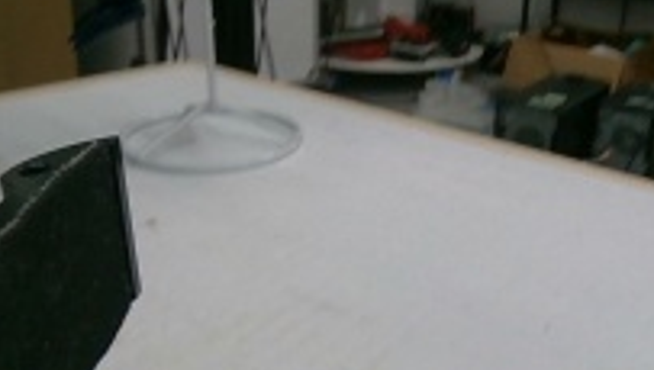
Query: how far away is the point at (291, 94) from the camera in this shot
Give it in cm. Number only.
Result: 65.5
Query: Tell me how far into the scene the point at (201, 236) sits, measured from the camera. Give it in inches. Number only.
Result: 15.5
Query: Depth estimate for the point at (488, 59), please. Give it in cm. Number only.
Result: 315.3
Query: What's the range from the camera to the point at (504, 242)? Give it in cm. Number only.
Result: 38.2
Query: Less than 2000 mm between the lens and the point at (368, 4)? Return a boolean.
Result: false
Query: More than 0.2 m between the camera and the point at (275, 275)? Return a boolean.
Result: true
